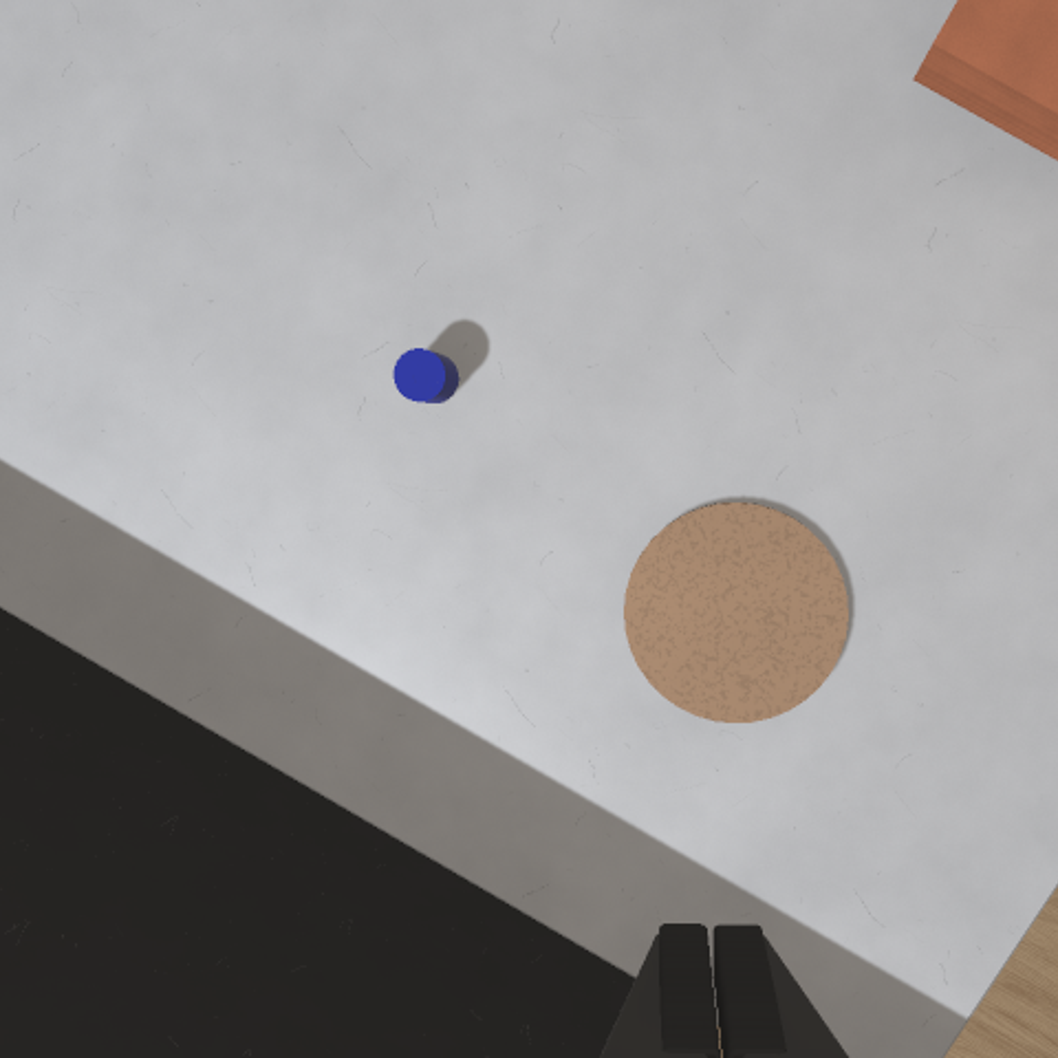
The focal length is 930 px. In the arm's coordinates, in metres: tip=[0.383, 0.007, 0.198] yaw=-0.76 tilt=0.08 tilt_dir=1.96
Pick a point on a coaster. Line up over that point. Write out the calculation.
Coaster: at (735, 613)
Going straight down, the gripper lands at: (713, 634)
Error right in the image: about 0.009 m
Error up in the image: about 0.010 m
Image right, in the arm's axes = (cos(yaw), sin(yaw)) = (cos(-0.76), sin(-0.76)) = (0.725, -0.689)
Image up, in the arm's axes = (-sin(yaw), cos(yaw)) = (0.689, 0.725)
Move = error right * image right + error up * image up = 0.009 * (0.725, -0.689) + 0.010 * (0.689, 0.725) = (0.013, 0.001) m
Goal = tip + move = (0.383, 0.007) + (0.013, 0.001) = (0.396, 0.008) m
Distance to move = sqrt(0.013^2 + 0.001^2) = 0.013 m
Lined up already (within 0.02 m)? 0.013 < 0.02, so yes
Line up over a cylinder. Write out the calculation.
Cylinder: at (426, 375)
Going straight down, the gripper lands at: (713, 634)
Error right in the image: about -0.123 m
Error up in the image: about 0.112 m
Image right, in the arm's axes = (cos(yaw), sin(yaw)) = (cos(-0.76), sin(-0.76)) = (0.725, -0.689)
Image up, in the arm's axes = (-sin(yaw), cos(yaw)) = (0.689, 0.725)
Move = error right * image right + error up * image up = -0.123 * (0.725, -0.689) + 0.112 * (0.689, 0.725) = (-0.012, 0.166) m
Goal = tip + move = (0.383, 0.007) + (-0.012, 0.166) = (0.371, 0.173) m
Distance to move = sqrt((-0.012)^2 + 0.166^2) = 0.166 m
Lined up already (within 0.02 m)? 0.166 >= 0.02, so no
